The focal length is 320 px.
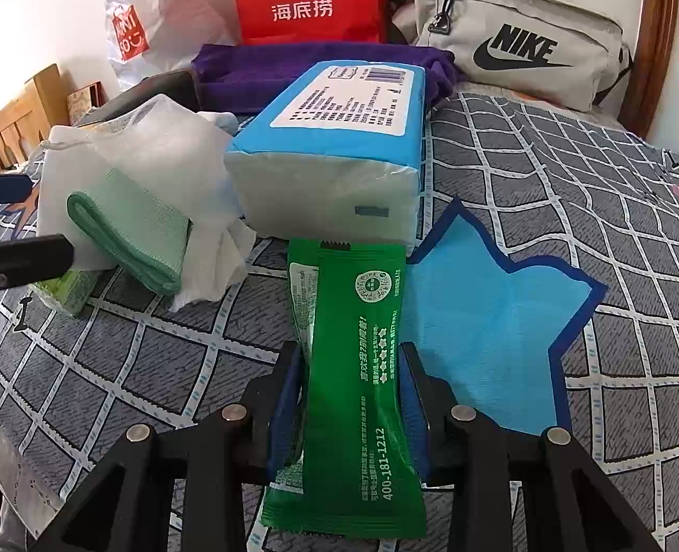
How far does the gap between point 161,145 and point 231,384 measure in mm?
141

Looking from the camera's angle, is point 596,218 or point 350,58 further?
point 350,58

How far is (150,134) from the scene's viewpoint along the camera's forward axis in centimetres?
16.1

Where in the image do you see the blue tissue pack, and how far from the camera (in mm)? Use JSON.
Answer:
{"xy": [337, 137], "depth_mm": 130}

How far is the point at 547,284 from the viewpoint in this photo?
0.133 meters

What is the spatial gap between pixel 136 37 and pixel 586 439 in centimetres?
65.7

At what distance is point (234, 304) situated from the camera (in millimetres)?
143

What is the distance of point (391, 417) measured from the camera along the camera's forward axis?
0.334 ft

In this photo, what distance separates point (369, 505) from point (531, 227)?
0.161 metres

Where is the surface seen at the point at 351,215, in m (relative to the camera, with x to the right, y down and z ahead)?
(0.006, -0.027, 0.145)

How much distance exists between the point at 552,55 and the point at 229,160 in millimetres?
438

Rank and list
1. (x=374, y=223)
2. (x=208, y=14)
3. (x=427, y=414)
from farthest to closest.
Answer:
(x=208, y=14) → (x=374, y=223) → (x=427, y=414)

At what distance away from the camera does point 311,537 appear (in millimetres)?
81

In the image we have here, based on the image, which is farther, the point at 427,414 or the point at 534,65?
the point at 534,65

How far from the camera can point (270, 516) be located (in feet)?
0.274

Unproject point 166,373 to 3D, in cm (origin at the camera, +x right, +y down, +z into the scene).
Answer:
(-7.7, 4.3, 12.5)

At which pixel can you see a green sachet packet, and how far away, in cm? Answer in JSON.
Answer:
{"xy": [358, 385], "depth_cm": 10.9}

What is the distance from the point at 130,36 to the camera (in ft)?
1.078

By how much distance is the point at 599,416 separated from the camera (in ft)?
0.308
